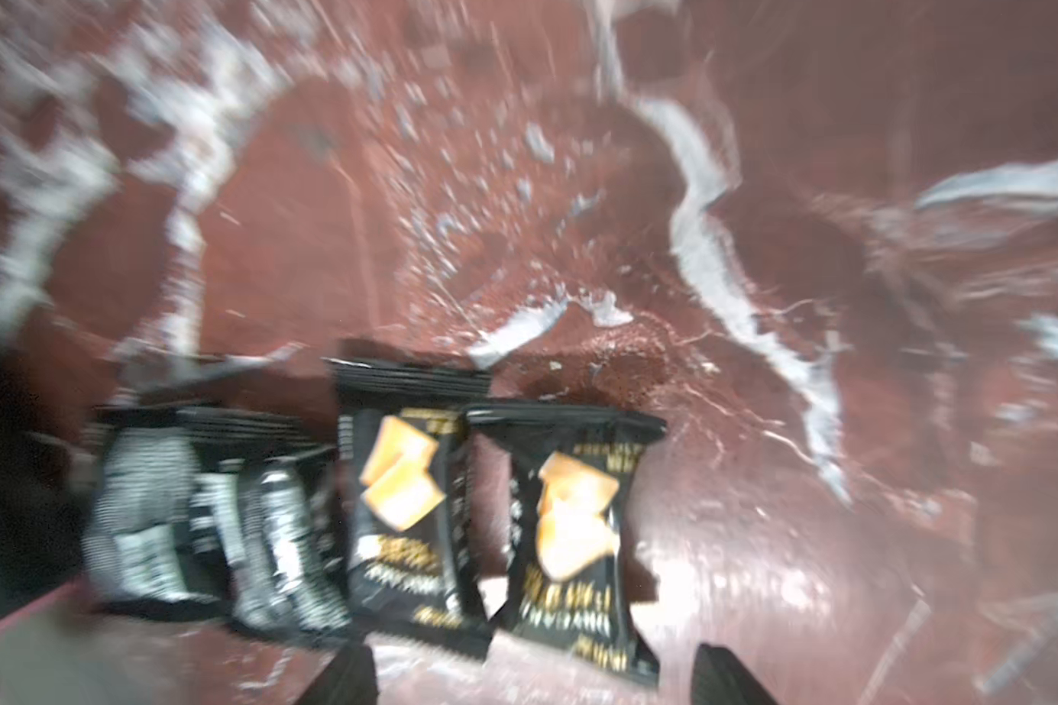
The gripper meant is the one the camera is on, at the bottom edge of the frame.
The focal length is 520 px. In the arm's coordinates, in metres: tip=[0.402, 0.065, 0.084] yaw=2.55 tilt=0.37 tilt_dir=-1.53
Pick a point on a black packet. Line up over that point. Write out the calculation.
Black packet: pixel (576, 448)
Where the gripper would land: (567, 561)
Error right in the picture ≈ 0.002 m
Error up in the picture ≈ 0.028 m
Picture right, in the arm's axes = (cos(yaw), sin(yaw)) = (cos(2.55), sin(2.55)) = (-0.830, 0.558)
Picture up, in the arm's axes = (-sin(yaw), cos(yaw)) = (-0.558, -0.830)
Move = error right × picture right + error up × picture up = 0.002 × (-0.830, 0.558) + 0.028 × (-0.558, -0.830) = (-0.017, -0.022) m
Goal = tip + move = (0.402, 0.065) + (-0.017, -0.022) = (0.385, 0.043) m
Distance to move = √((-0.017)² + (-0.022)²) = 0.028 m
Lined up to begin with (within 0.02 m)? 0.028 ≥ 0.02, so no
